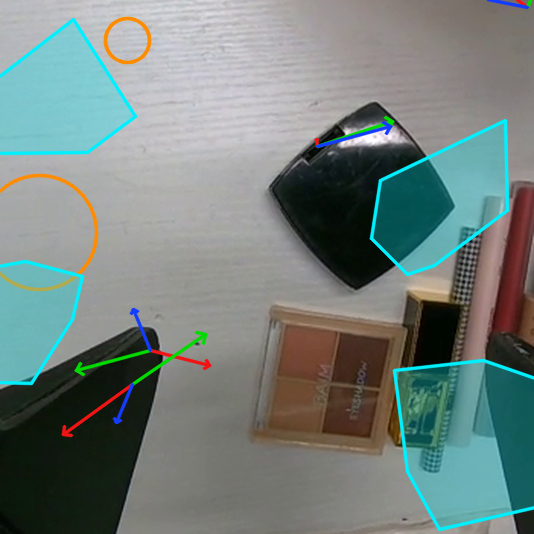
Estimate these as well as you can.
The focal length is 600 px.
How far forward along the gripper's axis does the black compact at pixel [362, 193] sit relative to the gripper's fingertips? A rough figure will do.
12 cm in the pointing direction.
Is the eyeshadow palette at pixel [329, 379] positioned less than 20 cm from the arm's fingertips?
yes
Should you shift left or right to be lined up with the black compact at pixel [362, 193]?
That's right.
